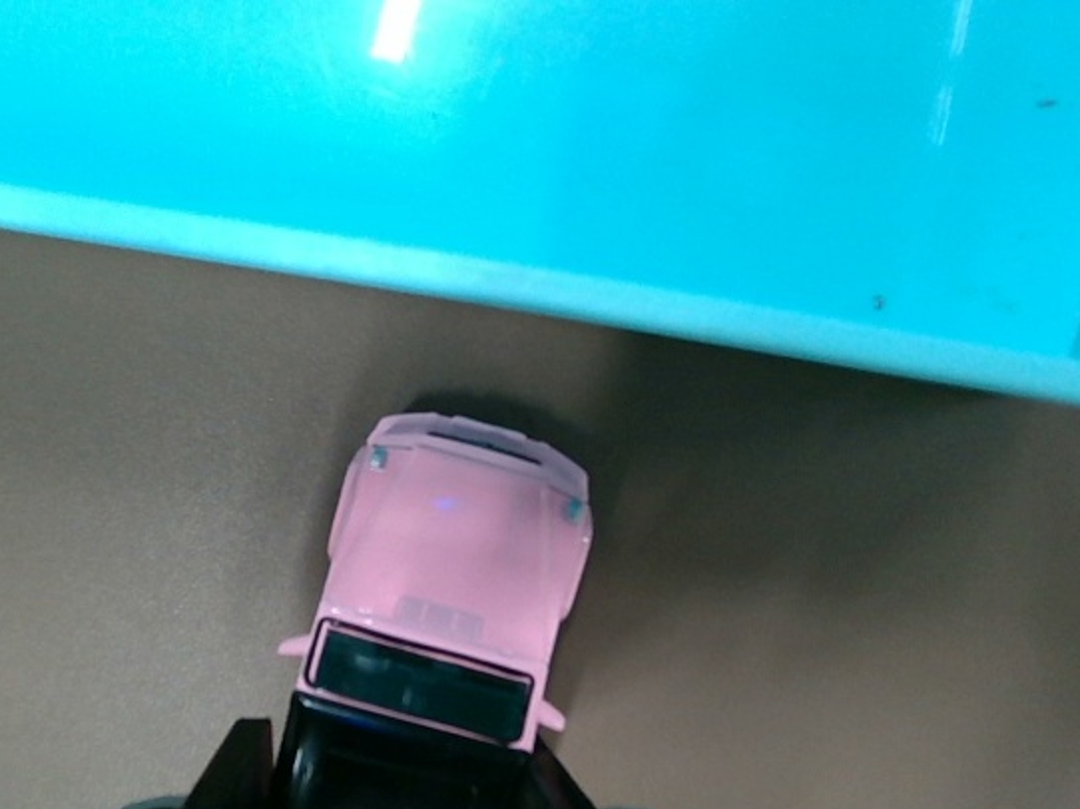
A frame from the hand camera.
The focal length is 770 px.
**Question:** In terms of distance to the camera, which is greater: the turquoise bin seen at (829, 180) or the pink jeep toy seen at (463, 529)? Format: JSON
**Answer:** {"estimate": "turquoise bin"}

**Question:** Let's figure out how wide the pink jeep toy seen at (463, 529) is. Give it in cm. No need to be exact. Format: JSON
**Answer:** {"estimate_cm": 5}

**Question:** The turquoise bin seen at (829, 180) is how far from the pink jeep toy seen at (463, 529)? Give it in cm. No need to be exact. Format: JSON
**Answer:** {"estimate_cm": 11}

